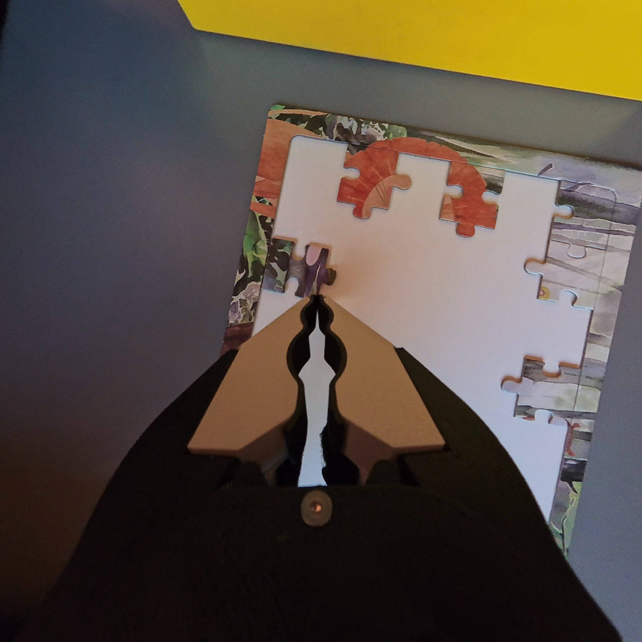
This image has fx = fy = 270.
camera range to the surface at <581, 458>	6.0 in
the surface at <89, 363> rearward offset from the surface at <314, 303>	1.5 in
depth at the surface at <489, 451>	2.5 in
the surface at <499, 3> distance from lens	4.7 in
